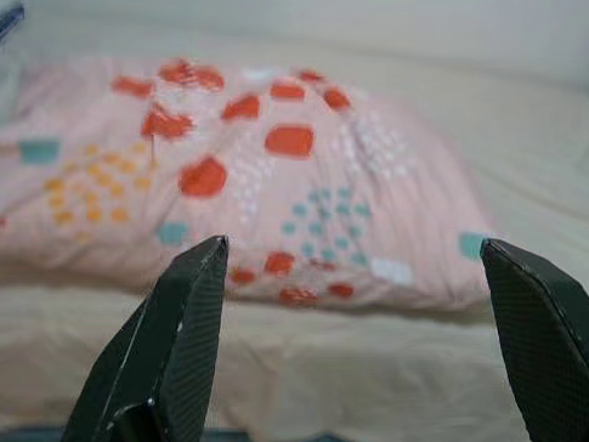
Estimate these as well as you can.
Q1. which is deeper pixel (474,124) or pixel (149,205)
A1. pixel (474,124)

Q2. More than 1000 mm between the camera and pixel (303,407)?
A2. no

Q3. Tell me how far into the scene pixel (197,134) sits, measured from the camera. Report lengths in millimetres. A rough figure will do. Leave out the unit.
A3. 565

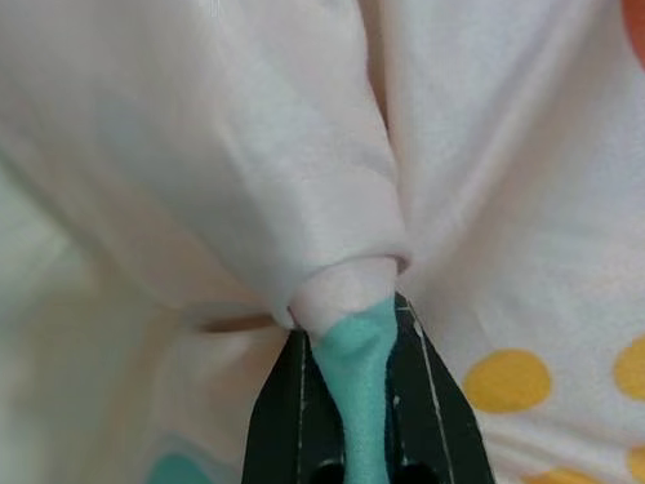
Q4. which is deeper pixel (623,411) or pixel (369,288)
A4. pixel (623,411)

Q5. More than 150 mm between the camera and pixel (249,443)?
A5. no

Q6. Tell me how far into the scene pixel (357,386) sits, measured from the camera. Report lengths in millimetres. A rough figure will do. Leave out the unit.
A6. 70

